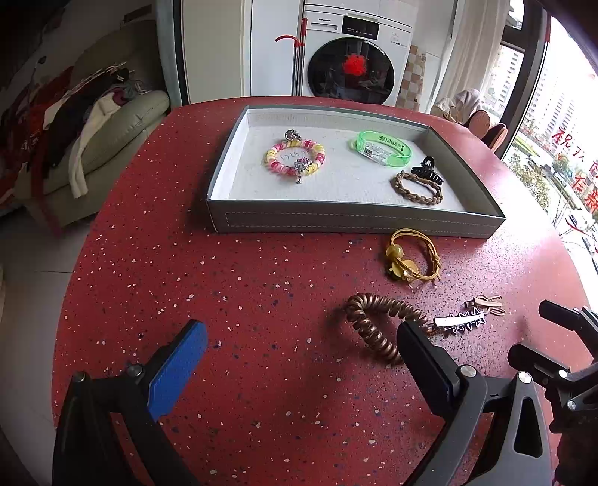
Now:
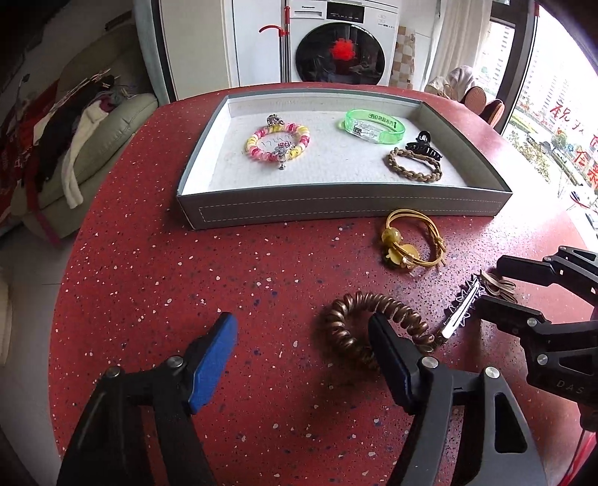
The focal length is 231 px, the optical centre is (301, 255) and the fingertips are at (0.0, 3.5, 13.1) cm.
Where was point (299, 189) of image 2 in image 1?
[316, 204]
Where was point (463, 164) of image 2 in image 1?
[463, 189]
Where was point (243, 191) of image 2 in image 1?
[266, 202]
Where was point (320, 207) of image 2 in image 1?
[333, 222]
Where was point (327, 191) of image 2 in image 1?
[340, 208]
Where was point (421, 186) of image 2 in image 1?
[423, 209]
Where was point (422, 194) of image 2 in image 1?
[423, 216]
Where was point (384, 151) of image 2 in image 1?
[391, 174]
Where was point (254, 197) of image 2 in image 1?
[275, 208]
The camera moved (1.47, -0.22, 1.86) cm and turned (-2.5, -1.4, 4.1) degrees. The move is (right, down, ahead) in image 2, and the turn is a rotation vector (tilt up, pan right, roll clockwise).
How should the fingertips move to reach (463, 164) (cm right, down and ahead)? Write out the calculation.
In image 1: (463, 189)
Lens distortion: too large to triangulate
Depth by eye ≈ 21.2 cm
Right of the camera ≈ 19.5 cm
Down from the camera ≈ -11.0 cm
From the fingertips = (right, down, depth) - fingertips = (19.5, -11.0, 21.2) - (0.0, 3.5, 13.1) = (19.5, -14.5, 8.1) cm
Would closing now pinch that exact spot? no
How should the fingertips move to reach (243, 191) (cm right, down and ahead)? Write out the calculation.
In image 1: (266, 202)
Lens distortion: too large to triangulate
Depth by eye ≈ 13.3 cm
Right of the camera ≈ -3.5 cm
Down from the camera ≈ -3.9 cm
From the fingertips = (right, down, depth) - fingertips = (-3.5, -3.9, 13.3) - (0.0, 3.5, 13.1) = (-3.5, -7.4, 0.2) cm
Would closing now pinch that exact spot? no
